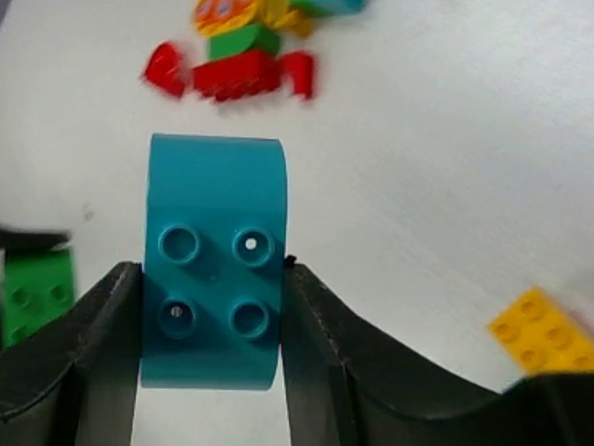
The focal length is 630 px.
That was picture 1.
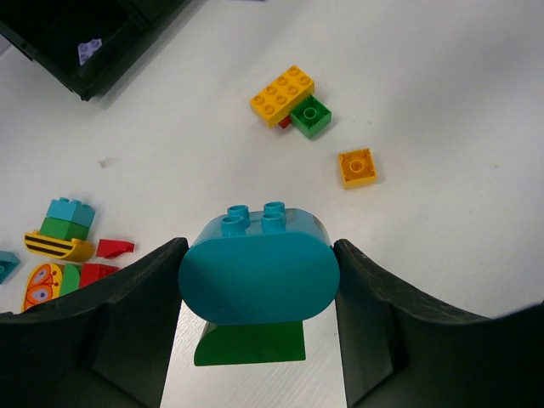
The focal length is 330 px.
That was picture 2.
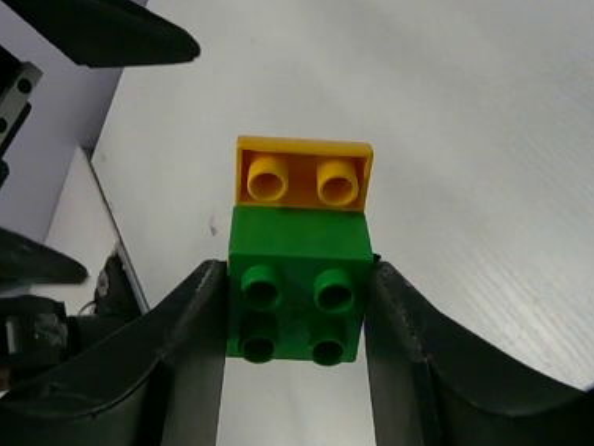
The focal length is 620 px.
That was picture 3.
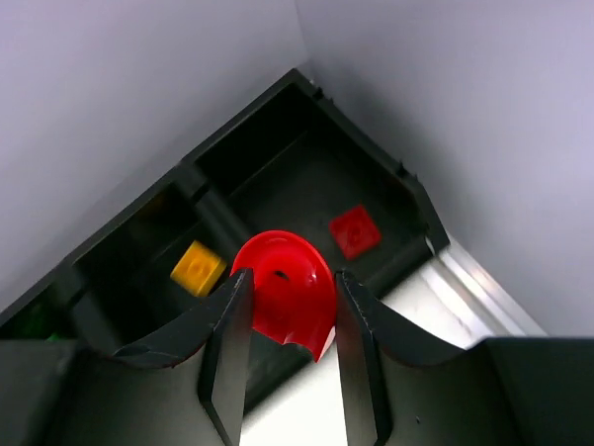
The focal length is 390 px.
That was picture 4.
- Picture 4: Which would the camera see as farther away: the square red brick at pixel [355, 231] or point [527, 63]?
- The square red brick at pixel [355, 231]
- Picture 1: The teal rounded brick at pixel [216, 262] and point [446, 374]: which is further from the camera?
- The teal rounded brick at pixel [216, 262]
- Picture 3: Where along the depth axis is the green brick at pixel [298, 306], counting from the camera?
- Roughly 14.0 cm
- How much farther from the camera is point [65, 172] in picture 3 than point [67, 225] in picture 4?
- 48.9 cm
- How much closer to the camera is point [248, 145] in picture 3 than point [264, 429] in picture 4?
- 17.0 cm
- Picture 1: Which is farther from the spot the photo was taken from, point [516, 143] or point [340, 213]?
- Point [340, 213]
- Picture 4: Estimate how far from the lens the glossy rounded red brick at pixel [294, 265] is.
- Roughly 13.9 cm
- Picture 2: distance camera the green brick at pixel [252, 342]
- Roughly 13.3 cm
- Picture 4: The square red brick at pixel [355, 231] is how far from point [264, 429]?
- Roughly 17.8 cm
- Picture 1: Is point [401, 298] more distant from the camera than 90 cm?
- No
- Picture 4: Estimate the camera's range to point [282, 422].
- Roughly 31.2 cm
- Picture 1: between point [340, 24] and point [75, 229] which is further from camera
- Point [75, 229]
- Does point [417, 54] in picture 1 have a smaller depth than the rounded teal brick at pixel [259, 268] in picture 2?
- No
